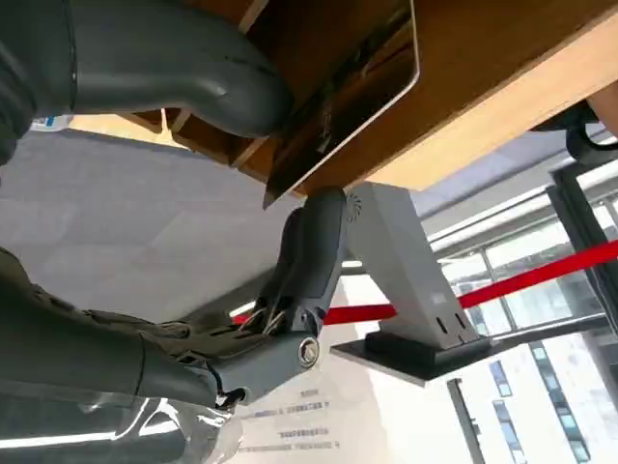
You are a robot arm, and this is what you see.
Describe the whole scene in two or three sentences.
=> Dark robot fingers reach in from the left, close to a wooden structure with divided compartments at the top and a thin, dark-faced plate. Behind them are a grey floor, a grey metal piece on a dark base and a bright red strip running across the view. The view is tilted, and daylight comes in through glass on the right.
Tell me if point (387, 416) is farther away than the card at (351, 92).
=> yep
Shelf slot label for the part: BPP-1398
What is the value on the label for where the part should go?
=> BPP-1398
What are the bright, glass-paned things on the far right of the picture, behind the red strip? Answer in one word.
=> Windows
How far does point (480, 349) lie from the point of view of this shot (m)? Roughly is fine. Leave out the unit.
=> 1.12
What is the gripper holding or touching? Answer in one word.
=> Plate
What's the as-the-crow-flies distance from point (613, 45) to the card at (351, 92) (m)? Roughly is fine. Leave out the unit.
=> 0.38
